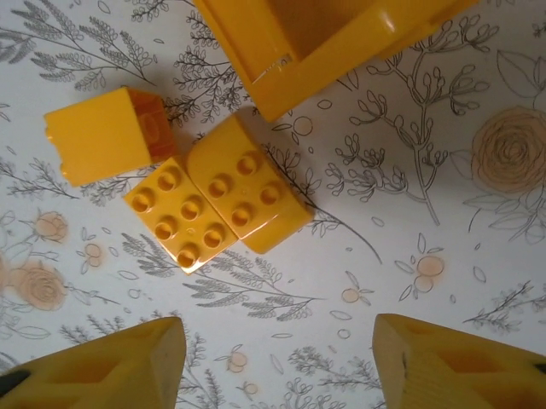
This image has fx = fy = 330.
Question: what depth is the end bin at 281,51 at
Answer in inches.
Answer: ~4.3 inches

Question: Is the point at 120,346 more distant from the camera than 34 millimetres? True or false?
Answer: true

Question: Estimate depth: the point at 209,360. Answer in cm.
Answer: ~18.9 centimetres

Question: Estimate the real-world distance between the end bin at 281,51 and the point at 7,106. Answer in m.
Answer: ~0.149 metres

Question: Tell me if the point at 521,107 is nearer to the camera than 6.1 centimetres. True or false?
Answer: false

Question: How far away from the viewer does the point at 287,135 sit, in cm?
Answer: ~15.8 centimetres

